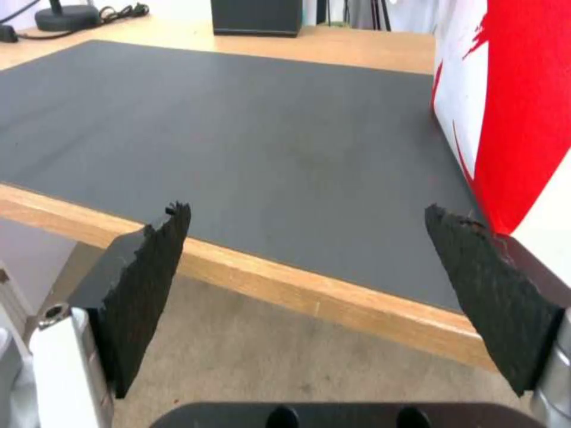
how far away is the surface at column 272, row 123 from the camera in this shot -> 371mm
Which is closer: the surface at column 497, row 90, the surface at column 357, row 57? -> the surface at column 497, row 90
Say the depth of the surface at column 107, row 79. -> 501mm
Need depth of the surface at column 212, row 155 from the camera. -> 324mm
How far is the surface at column 440, row 104 from me, looking through this camera? -> 330mm
Depth of the surface at column 215, row 192 from the viewer? -> 285mm
Give me the direct distance from the surface at column 440, row 104 to the surface at column 497, row 90. -> 116mm
